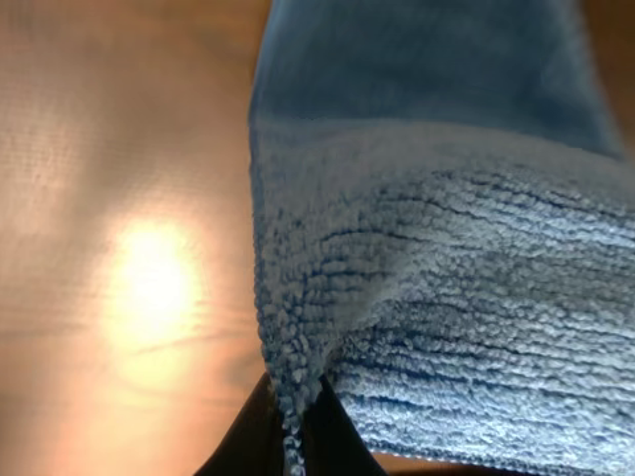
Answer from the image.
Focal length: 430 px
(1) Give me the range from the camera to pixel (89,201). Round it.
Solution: Roughly 0.23 meters.
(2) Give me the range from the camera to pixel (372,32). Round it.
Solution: Roughly 0.22 meters.
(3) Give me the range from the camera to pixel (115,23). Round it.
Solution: Roughly 0.19 meters.
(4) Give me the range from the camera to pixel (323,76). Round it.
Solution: Roughly 0.23 meters.
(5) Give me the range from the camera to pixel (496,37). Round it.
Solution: Roughly 0.24 meters.
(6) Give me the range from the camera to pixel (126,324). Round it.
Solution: Roughly 0.28 meters.
